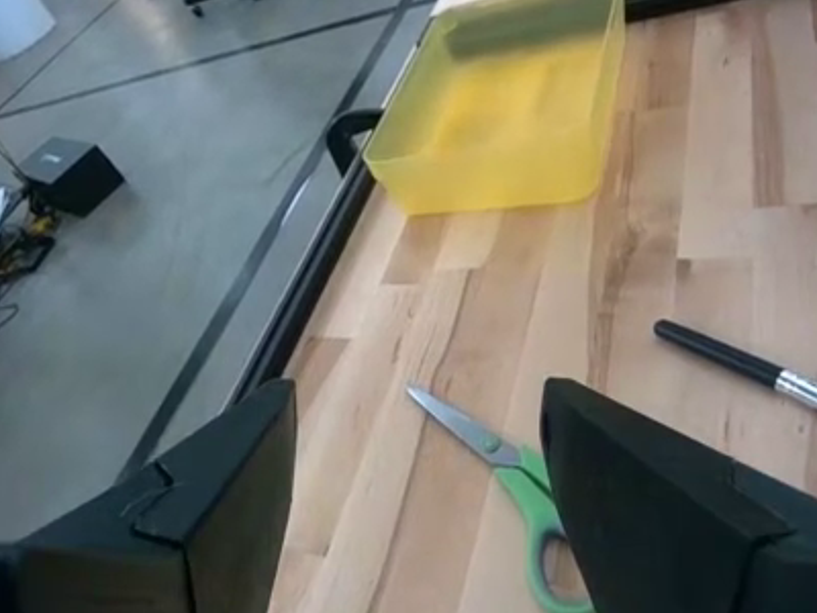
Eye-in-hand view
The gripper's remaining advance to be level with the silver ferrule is 7.7 inches.
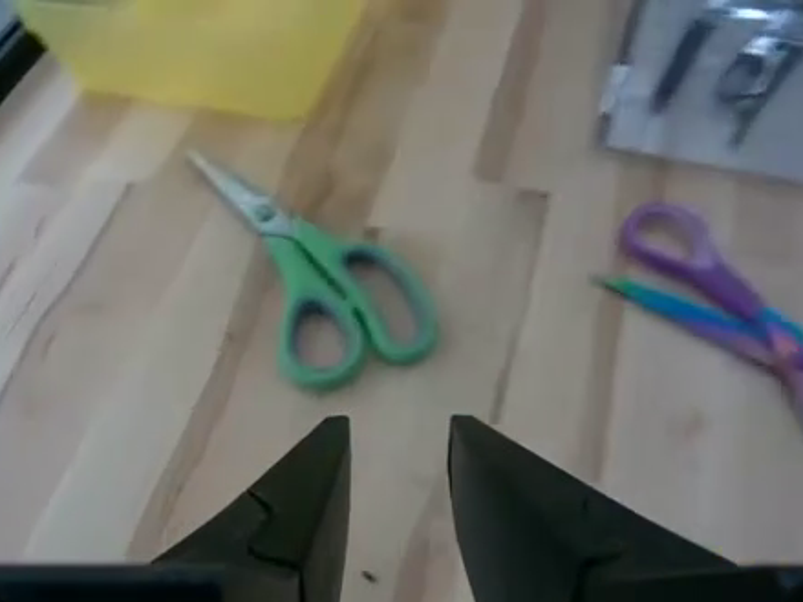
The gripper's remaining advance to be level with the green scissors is 7.5 inches.
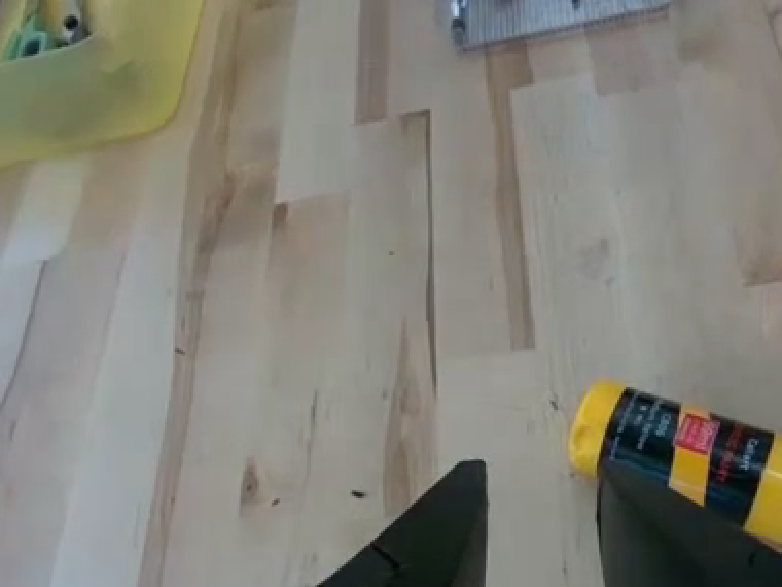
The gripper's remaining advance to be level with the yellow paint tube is 3.4 inches.
